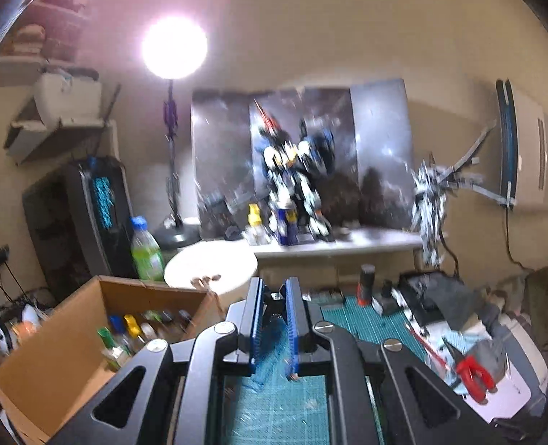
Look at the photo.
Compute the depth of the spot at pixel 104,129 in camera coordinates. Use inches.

Around 21 inches

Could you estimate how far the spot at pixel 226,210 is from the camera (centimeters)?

Around 51 centimeters

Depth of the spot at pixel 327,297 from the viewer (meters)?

Around 0.49 meters

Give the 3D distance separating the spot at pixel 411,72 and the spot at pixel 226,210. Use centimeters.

Around 70 centimeters

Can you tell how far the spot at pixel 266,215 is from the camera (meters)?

Around 0.50 meters

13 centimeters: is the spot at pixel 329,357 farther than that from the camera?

No

